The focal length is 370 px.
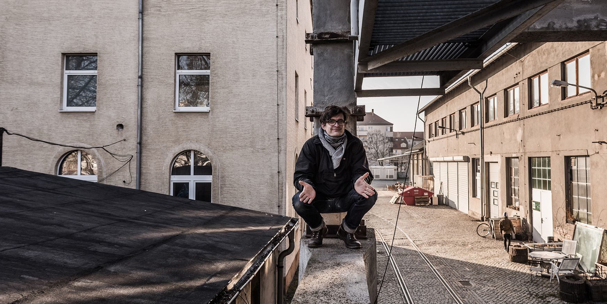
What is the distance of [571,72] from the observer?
11.8 meters

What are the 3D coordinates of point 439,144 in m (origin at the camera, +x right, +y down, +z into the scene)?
(11.00, -0.61, 29.29)

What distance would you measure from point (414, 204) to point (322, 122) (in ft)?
85.6

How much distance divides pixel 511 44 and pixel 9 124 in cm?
1699

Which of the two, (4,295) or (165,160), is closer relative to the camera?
(4,295)

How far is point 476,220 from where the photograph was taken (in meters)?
20.2

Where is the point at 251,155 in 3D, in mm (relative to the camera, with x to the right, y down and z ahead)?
(-1355, 96, 9791)

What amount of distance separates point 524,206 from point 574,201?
129 inches

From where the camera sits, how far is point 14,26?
33.6 feet

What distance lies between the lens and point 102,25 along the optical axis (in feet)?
33.4

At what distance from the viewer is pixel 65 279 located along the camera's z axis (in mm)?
2409

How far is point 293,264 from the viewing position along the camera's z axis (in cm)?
1196

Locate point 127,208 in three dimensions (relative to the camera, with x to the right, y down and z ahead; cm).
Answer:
(-222, 71, 475)

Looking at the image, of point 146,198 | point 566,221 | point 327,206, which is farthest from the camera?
point 566,221

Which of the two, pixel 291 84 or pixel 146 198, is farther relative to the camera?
pixel 291 84

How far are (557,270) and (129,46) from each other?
1307 centimetres

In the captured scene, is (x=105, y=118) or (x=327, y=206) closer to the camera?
(x=327, y=206)

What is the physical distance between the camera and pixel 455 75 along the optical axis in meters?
4.70

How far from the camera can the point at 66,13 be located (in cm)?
1023

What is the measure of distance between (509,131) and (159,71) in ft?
47.5

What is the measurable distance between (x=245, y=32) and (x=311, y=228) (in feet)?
24.7

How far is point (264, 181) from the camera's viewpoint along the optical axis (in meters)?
9.74

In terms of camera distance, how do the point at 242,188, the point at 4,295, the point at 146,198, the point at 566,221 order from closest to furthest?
the point at 4,295
the point at 146,198
the point at 242,188
the point at 566,221
